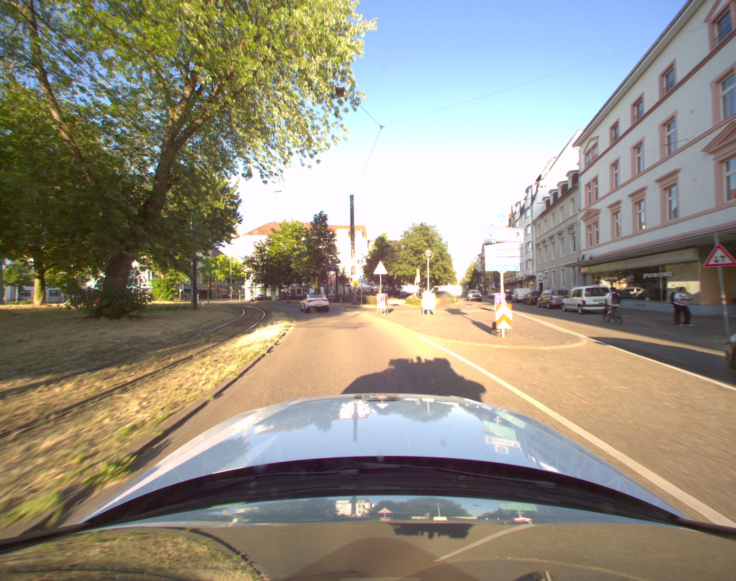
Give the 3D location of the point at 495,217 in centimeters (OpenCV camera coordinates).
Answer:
(379, -219, 849)

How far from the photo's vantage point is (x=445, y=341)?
7.92 m

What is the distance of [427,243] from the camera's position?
33.4m

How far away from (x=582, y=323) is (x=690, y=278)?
753 cm

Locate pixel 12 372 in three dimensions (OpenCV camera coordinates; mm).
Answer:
(-7064, 1614, 5395)

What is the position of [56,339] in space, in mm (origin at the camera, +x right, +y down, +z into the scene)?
(-9417, 1489, 8180)

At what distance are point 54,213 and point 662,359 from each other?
62.8ft

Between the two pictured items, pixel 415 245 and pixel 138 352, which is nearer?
pixel 138 352

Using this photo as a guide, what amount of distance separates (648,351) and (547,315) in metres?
11.4

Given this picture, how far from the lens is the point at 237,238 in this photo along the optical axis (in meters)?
44.5

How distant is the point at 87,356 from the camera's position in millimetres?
6812

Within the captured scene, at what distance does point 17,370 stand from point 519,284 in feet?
184

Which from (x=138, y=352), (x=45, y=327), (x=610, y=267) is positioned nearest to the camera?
(x=138, y=352)

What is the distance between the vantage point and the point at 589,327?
36.9 feet

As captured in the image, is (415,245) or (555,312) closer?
(555,312)

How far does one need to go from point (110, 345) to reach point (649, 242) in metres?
27.3

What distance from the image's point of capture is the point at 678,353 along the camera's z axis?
6.56 meters

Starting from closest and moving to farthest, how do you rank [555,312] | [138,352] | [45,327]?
[138,352], [45,327], [555,312]

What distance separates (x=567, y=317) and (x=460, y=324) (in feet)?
27.2

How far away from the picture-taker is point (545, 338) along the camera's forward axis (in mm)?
8280

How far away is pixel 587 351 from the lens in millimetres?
6791

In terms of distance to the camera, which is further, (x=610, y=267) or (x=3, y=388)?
(x=610, y=267)

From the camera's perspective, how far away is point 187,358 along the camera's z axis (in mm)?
6873
